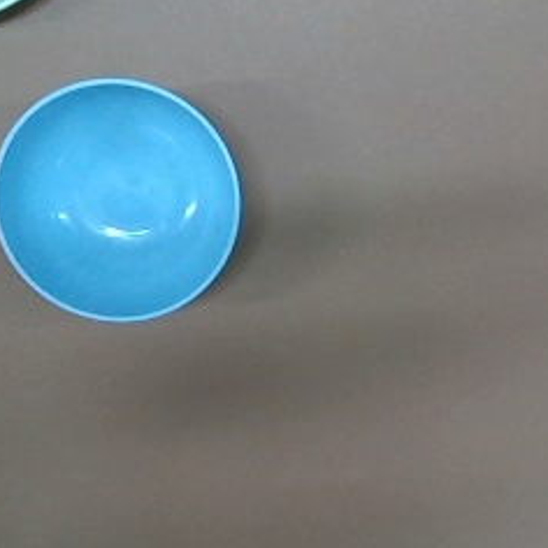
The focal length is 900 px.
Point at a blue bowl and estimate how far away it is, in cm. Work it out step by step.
Position in the image: (117, 207)
Edge pixels: (116, 80), (116, 321)
Apparent size = 321 - 80 = 241 px
Physical size ≈ 13.2 cm
Depth = focal length × physical size / apparent size = 900 × 13.2 / 241 = 49.3 cm
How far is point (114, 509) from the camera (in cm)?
58.7
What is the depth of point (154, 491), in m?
0.59
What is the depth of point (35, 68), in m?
0.52
